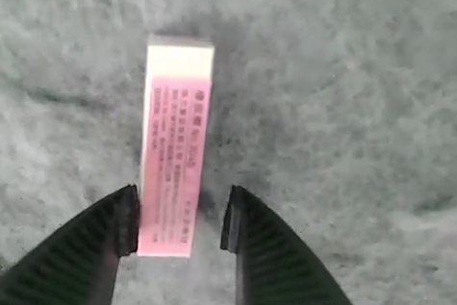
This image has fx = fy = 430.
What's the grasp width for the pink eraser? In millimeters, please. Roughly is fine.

16 millimetres

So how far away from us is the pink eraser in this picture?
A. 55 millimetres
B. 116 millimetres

B

